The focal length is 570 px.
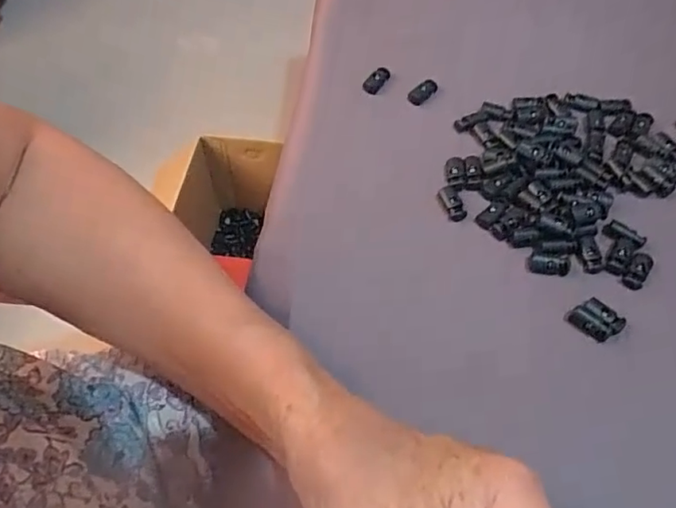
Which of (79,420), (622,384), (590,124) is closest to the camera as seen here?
(79,420)

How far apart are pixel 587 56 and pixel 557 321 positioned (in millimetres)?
376

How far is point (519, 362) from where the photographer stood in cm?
46.4

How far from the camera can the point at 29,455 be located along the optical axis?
0.820 feet

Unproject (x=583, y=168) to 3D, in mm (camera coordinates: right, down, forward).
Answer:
(147, -51, 338)

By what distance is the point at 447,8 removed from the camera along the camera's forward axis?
56.4 cm

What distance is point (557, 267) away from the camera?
12.13 inches

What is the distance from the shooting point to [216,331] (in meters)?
0.238

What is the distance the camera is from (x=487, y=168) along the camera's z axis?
1.116ft

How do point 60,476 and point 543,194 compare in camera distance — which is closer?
point 60,476

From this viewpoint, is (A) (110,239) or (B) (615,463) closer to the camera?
(A) (110,239)

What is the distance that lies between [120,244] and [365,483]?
0.507ft

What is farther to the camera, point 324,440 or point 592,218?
point 592,218

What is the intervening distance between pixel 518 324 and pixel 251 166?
55.1cm

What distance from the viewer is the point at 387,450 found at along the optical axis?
0.652 ft

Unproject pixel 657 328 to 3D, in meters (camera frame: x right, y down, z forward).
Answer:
(0.334, 0.078, 0.591)

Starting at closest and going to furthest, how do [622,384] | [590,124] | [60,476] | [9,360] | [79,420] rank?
[60,476], [79,420], [9,360], [590,124], [622,384]

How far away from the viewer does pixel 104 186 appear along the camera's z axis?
0.292 metres

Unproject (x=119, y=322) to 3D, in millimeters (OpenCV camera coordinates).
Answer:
(-102, 32, 264)

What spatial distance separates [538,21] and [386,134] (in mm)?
331

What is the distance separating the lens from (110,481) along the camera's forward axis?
26.6 cm

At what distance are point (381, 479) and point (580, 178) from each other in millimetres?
227

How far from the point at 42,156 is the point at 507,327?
342mm
